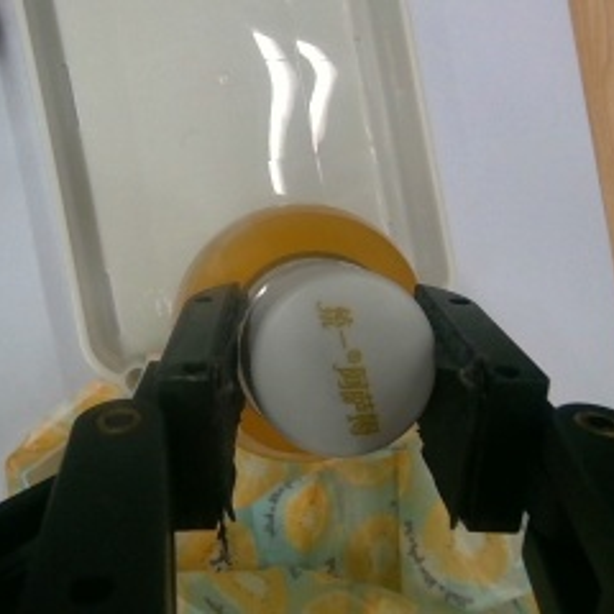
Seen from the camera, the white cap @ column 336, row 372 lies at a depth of 3.5 in.
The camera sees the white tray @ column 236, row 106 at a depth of 12.7 in.
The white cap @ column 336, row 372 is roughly 1.2 in across.
